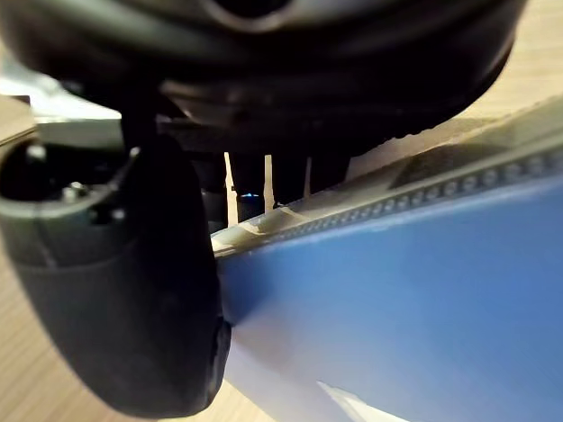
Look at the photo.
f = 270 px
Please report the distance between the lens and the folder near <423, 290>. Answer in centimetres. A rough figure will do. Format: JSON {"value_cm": 4}
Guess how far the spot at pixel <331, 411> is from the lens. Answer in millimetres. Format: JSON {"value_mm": 86}
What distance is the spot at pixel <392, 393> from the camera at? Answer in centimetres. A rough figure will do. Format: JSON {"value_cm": 6}
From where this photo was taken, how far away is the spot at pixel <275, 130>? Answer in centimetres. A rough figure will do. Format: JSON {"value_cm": 7}
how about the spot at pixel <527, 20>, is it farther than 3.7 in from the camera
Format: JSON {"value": true}
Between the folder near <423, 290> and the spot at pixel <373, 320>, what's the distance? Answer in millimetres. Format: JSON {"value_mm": 14}
